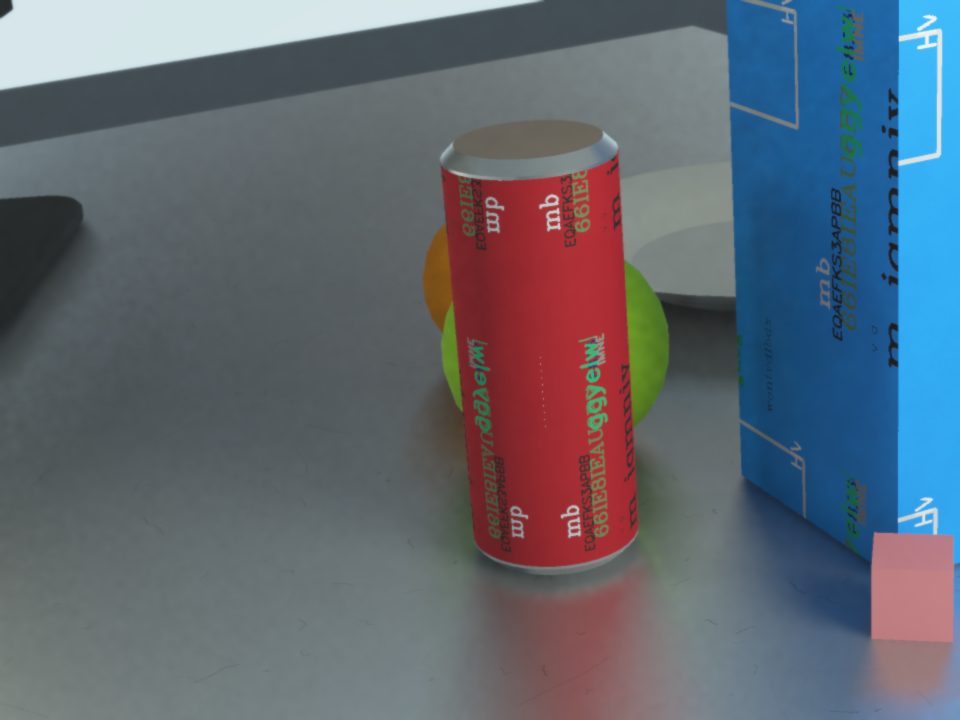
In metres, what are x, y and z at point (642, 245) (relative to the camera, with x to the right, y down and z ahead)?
(0.076, -0.053, 0.874)

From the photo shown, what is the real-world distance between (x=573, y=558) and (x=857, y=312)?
11.5 cm

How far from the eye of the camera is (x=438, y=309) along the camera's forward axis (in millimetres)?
740

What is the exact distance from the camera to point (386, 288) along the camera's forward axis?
85.9 cm

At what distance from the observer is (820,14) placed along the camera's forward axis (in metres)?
0.537

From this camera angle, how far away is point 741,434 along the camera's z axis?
2.086 feet

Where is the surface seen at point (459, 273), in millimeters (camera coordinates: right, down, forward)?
(-6, -26, 561)

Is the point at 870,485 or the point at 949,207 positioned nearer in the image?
the point at 949,207

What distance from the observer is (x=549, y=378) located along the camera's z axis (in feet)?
1.833

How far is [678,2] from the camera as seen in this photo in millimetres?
5378

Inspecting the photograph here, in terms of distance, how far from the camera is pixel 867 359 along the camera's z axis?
55.3cm

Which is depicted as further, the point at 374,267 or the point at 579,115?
the point at 579,115

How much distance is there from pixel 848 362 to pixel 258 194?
1.717 feet

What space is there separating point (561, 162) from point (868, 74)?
89mm

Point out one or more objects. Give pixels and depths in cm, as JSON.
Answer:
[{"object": "block", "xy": [912, 587], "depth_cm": 52.7}]

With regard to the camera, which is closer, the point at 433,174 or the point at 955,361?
the point at 955,361

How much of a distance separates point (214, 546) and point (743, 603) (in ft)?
0.587

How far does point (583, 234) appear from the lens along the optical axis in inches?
21.52
